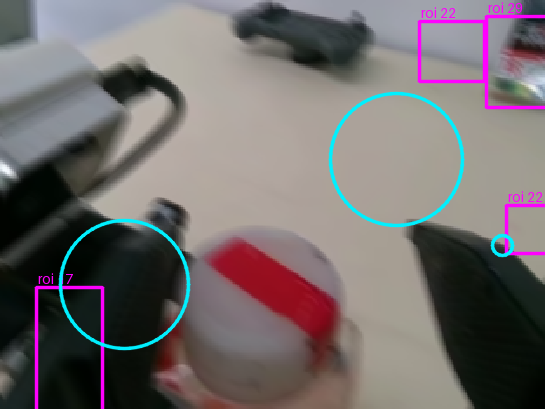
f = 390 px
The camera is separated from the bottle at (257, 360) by 8.7 centimetres.
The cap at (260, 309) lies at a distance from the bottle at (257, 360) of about 1.1 centimetres.
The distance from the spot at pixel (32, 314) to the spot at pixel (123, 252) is 5.8 centimetres.
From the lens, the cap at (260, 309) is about 8.9 centimetres away.
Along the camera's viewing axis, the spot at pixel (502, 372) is 6.8 centimetres out.
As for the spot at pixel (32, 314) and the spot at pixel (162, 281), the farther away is the spot at pixel (32, 314).
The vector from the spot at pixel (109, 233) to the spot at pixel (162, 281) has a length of 5.3 centimetres.
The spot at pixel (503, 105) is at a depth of 52.1 centimetres.
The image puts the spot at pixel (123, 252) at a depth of 7.6 centimetres.
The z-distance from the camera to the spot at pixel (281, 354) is 8.6 centimetres.
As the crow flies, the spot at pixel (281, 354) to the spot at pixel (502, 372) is 4.2 centimetres.
